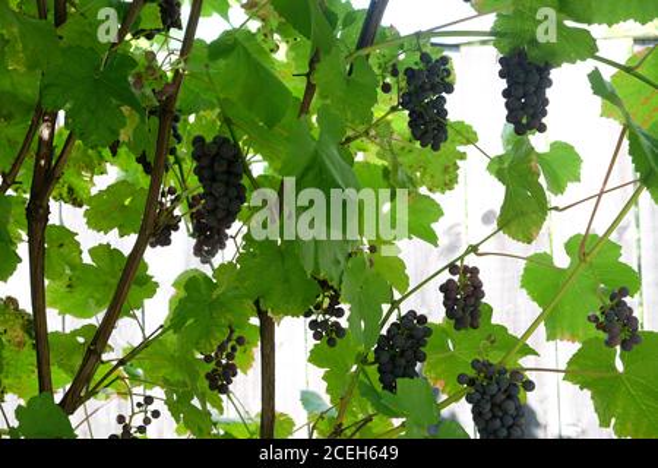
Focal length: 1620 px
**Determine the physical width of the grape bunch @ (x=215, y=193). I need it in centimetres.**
Maybe 6.1 centimetres.

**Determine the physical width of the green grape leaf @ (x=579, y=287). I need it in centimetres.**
Maybe 12.0 centimetres.

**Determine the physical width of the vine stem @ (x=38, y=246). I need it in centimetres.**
Maybe 1.7 centimetres.

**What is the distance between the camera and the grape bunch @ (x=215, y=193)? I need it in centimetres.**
Around 179.9 centimetres.

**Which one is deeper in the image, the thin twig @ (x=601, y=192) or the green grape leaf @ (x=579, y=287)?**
Looks like the green grape leaf.

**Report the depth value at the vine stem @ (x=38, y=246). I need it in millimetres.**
The camera is 1866 millimetres from the vine stem @ (x=38, y=246).

